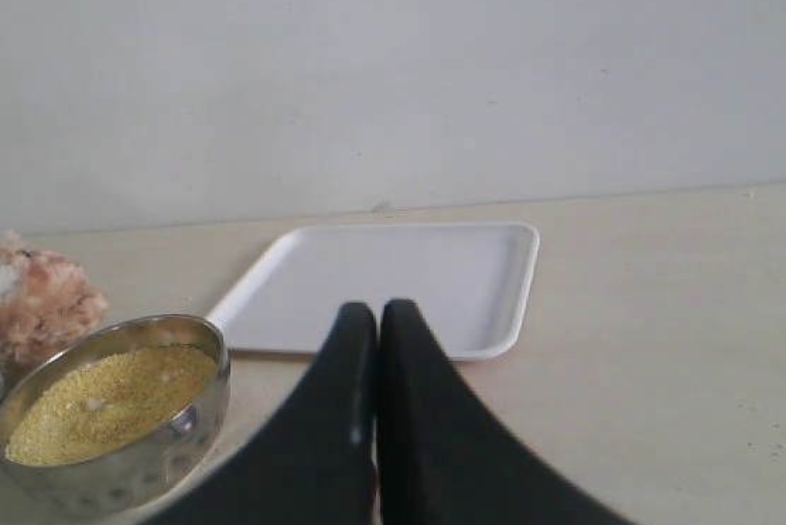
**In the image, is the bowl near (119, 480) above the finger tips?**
no

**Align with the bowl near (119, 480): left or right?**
left

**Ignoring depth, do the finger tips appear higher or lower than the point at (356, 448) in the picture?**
higher

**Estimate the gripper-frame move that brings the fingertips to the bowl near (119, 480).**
0.138 m left, 0.219 m down, 0.195 m forward

